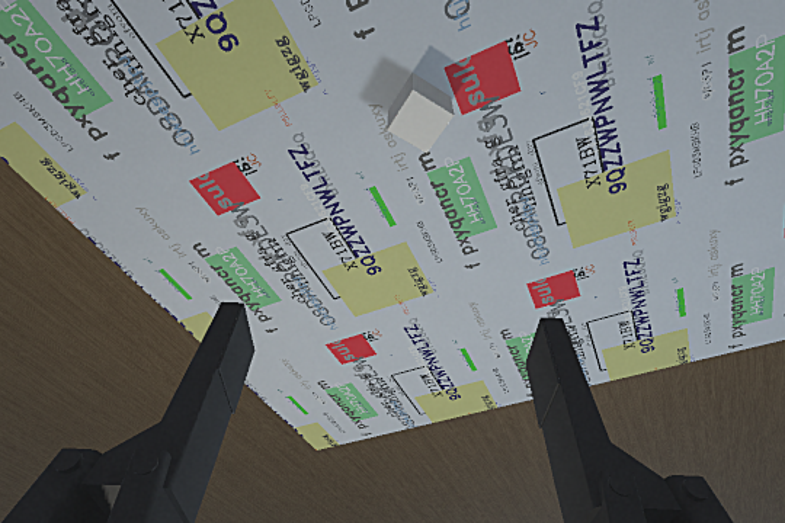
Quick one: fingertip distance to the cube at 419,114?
24.4 cm
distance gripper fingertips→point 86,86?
36.8 cm
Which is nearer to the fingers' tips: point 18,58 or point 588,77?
point 588,77
